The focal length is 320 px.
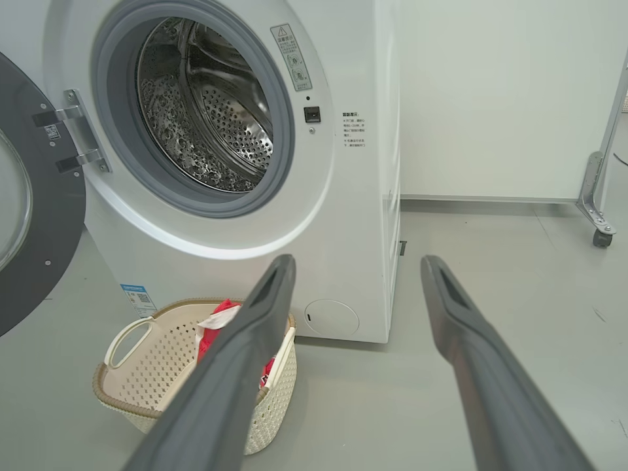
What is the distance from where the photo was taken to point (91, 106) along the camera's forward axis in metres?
0.548

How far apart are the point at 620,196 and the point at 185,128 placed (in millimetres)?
1485

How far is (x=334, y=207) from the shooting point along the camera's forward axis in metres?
0.493

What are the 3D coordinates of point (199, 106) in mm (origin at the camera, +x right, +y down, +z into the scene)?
(-305, -348, 916)

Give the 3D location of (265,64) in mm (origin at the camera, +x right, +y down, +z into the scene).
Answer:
(-62, -222, 437)

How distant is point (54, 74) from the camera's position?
52.7 centimetres

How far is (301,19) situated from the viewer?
38.5 cm

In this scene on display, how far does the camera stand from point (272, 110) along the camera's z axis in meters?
0.460

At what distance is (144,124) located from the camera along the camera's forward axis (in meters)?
0.623

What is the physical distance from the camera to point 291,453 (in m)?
0.493

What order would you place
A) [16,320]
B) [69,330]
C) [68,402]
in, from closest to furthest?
[16,320] → [68,402] → [69,330]

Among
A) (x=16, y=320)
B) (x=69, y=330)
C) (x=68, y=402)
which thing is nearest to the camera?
(x=16, y=320)

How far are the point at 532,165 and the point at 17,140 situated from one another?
1.169 m

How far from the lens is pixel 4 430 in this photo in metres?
0.595

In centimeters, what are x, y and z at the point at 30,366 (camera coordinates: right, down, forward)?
(-64.1, 29.5, 73.9)

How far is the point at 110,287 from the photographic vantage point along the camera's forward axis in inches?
38.80

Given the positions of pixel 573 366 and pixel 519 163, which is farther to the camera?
pixel 519 163

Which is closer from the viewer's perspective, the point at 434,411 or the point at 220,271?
the point at 434,411

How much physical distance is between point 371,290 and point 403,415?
22.1 cm

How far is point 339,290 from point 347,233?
0.399 feet

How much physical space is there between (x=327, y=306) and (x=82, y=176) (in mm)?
465

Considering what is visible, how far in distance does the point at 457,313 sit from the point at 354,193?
0.398m

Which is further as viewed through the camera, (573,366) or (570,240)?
(570,240)
